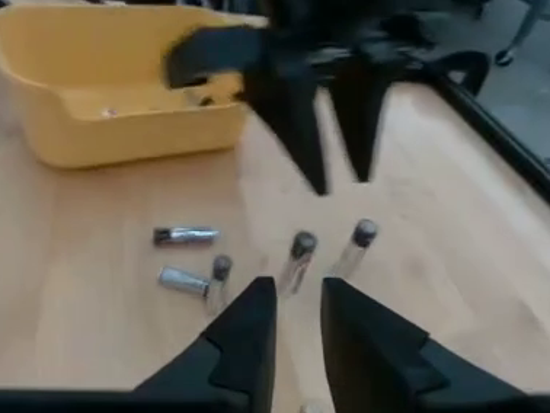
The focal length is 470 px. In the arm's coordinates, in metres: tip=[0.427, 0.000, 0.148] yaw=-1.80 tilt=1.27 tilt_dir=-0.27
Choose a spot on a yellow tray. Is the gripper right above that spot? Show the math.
Yellow tray: pixel (76, 51)
Where the gripper would land: below the picture
Offset right in the picture ≈ -0.160 m
Offset up in the picture ≈ 0.334 m
Picture right, in the arm's axes = (cos(yaw), sin(yaw)) = (cos(-1.80), sin(-1.80)) = (-0.227, -0.974)
Picture up, in the arm's axes = (-sin(yaw), cos(yaw)) = (0.974, -0.227)
Move = offset right × picture right + offset up × picture up = -0.160 × (-0.227, -0.974) + 0.334 × (0.974, -0.227) = (0.362, 0.080) m
Target = tip + move = (0.427, 0.000) + (0.362, 0.080) = (0.789, 0.080) m
Length of the move = √(0.362² + 0.080²) = 0.371 m
Lined up (within 0.02 m)? 0.371 ≥ 0.02, so no
